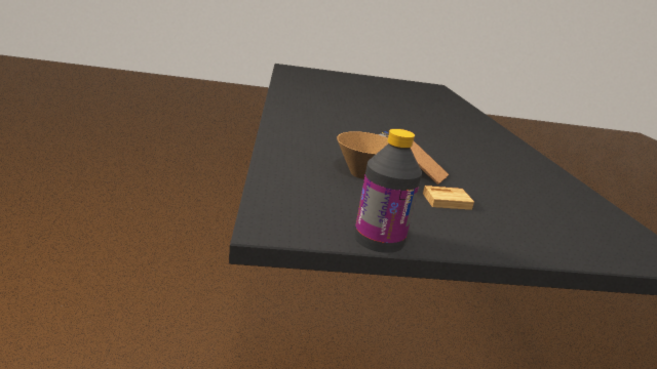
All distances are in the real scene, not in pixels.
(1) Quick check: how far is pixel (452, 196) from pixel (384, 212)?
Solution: ~0.221 m
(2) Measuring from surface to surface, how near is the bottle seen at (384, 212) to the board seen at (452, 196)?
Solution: ~0.118 m
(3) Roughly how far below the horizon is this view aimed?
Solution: ~24 deg
